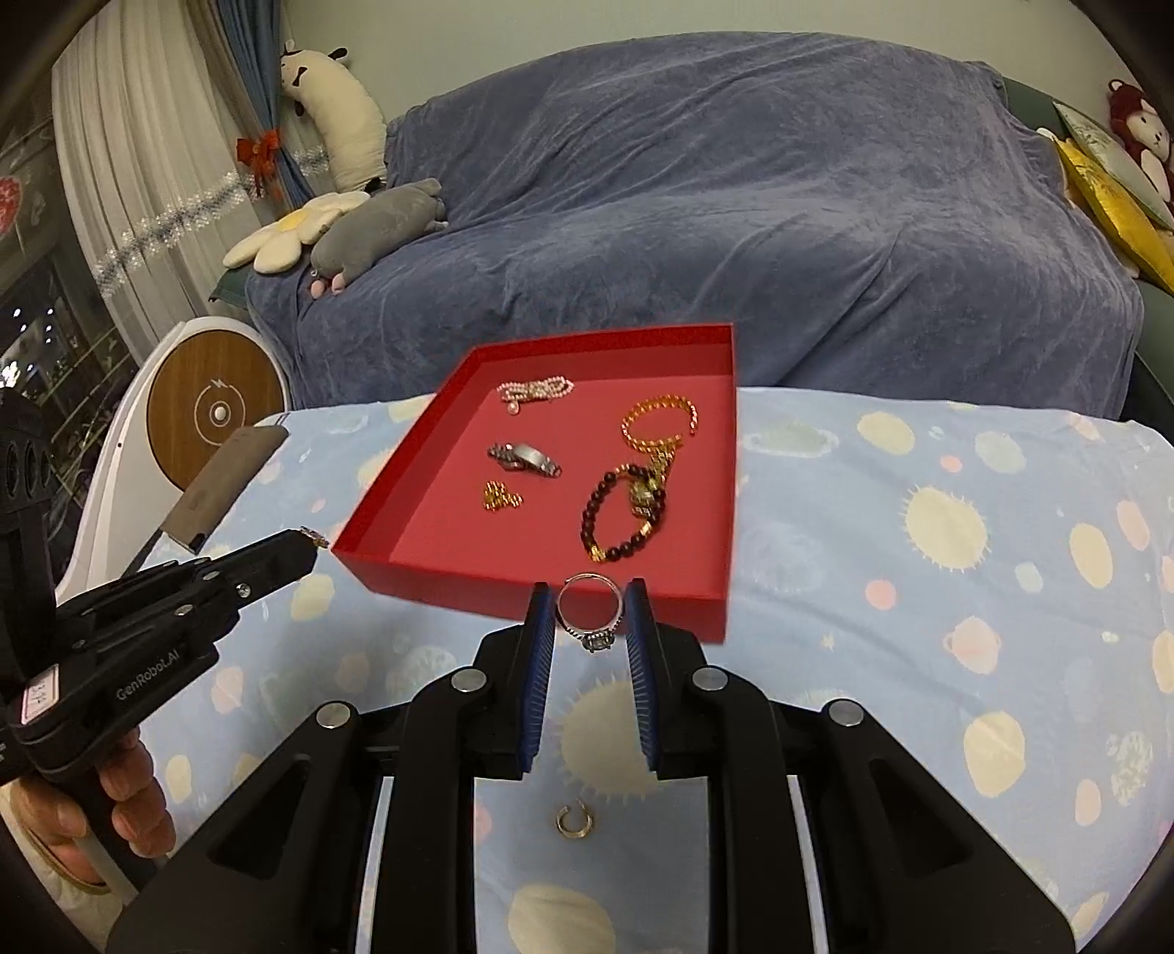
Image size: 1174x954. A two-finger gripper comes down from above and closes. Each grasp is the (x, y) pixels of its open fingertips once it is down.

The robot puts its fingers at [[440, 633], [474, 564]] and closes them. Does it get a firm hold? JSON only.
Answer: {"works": true}

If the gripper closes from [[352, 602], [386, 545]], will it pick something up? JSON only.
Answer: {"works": false, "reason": "off_balance"}

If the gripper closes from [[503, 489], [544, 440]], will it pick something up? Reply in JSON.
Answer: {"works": true}

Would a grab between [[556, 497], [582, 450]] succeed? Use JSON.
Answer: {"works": false, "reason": "misses"}

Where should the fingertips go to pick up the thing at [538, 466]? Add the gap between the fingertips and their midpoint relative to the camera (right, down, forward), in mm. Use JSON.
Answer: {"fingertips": [[521, 439], [527, 487]], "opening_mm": 57, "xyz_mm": [-48, -11, 342]}

